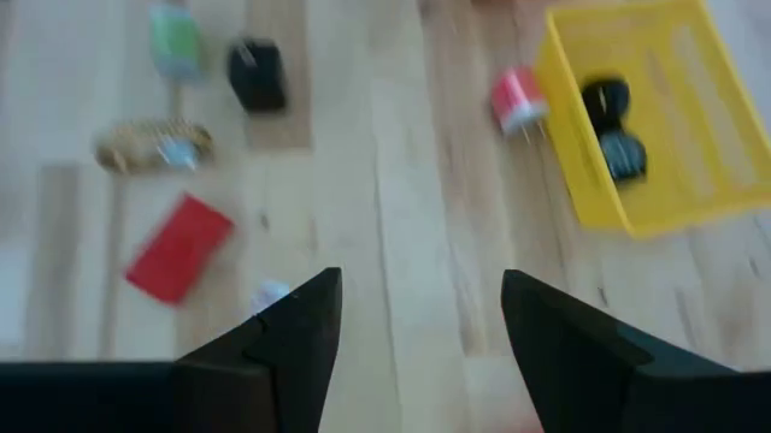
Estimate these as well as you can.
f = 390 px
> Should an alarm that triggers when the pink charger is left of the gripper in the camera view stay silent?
yes
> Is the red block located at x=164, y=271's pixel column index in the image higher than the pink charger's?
no
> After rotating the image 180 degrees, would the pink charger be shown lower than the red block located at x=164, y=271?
yes
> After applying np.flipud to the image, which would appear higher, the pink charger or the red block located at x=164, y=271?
the red block
